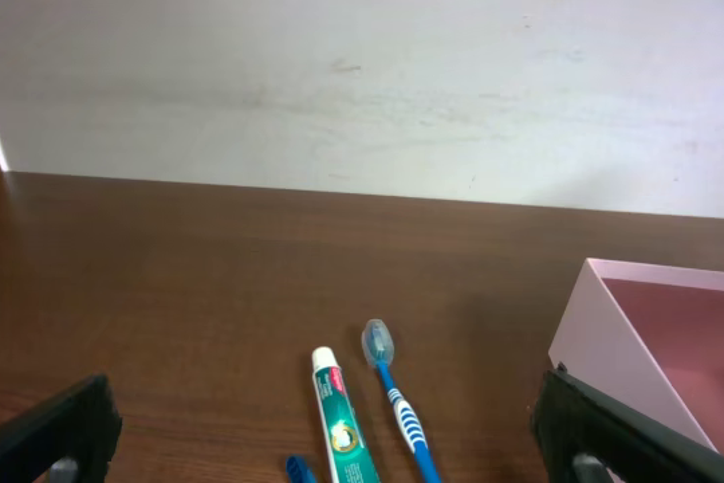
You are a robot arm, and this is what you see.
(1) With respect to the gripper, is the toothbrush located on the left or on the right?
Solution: Right.
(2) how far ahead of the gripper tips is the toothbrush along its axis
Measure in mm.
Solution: 191 millimeters.
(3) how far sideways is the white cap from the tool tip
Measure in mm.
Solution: 4 millimeters left.
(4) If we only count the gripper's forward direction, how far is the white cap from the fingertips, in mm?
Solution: 171 millimeters.
